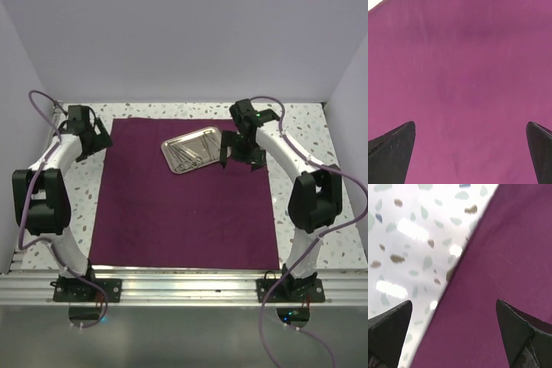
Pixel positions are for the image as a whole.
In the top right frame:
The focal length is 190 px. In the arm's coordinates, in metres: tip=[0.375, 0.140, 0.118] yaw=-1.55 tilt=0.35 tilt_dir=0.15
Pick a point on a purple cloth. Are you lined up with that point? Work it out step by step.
Purple cloth: pixel (473, 70)
Going straight down, the gripper lands at: (475, 74)
Offset right in the picture ~ -0.002 m
Offset up in the picture ~ 0.005 m
Picture right, in the arm's axes = (cos(yaw), sin(yaw)) = (cos(-1.55), sin(-1.55)) = (0.021, -1.000)
Picture up, in the arm's axes = (-sin(yaw), cos(yaw)) = (1.000, 0.021)
Move = offset right * picture right + offset up * picture up = -0.002 * (0.021, -1.000) + 0.005 * (1.000, 0.021) = (0.005, 0.002) m
Target = tip + move = (0.375, 0.140) + (0.005, 0.002) = (0.380, 0.142) m
Distance to move = sqrt(0.005**2 + 0.002**2) = 0.005 m
Lined up (within 0.02 m)? 0.005 < 0.02, so yes
